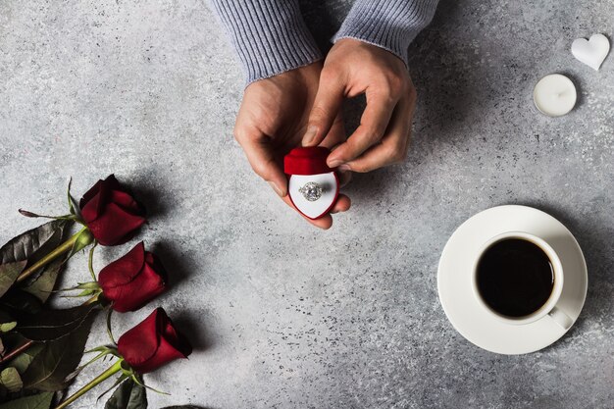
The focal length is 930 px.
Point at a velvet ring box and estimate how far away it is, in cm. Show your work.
Position in the image: (311, 180)
Edges: (303, 148), (320, 217)
Size in pixels = sqrt((320 - 303)**2 + (217 - 148)**2) = 71 px
True size ~ 6.3 cm
Distance from the camera = focal length * true size / size in pixels = 930 * 6.3 / 71 = 82.5 cm
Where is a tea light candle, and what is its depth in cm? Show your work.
Position in the image: (554, 95)
Edges: (533, 99), (575, 90)
Size in pixels = sqrt((575 - 533)**2 + (99 - 90)**2) = 43 px
True size ~ 4.1 cm
Distance from the camera = focal length * true size / size in pixels = 930 * 4.1 / 43 = 88.7 cm
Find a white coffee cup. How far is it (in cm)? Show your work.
Position in the image: (551, 300)
Edges: (491, 238), (564, 329)
Size in pixels = sqrt((564 - 491)**2 + (329 - 238)**2) = 117 px
True size ~ 10.3 cm
Distance from the camera = focal length * true size / size in pixels = 930 * 10.3 / 117 = 81.9 cm
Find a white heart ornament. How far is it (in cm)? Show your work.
Position in the image: (591, 50)
Edges: (572, 53), (609, 47)
Size in pixels = sqrt((609 - 572)**2 + (53 - 47)**2) = 37 px
True size ~ 3.6 cm
Distance from the camera = focal length * true size / size in pixels = 930 * 3.6 / 37 = 90.5 cm
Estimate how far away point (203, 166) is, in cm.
92.1
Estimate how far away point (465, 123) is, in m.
0.903
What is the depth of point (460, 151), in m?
0.903
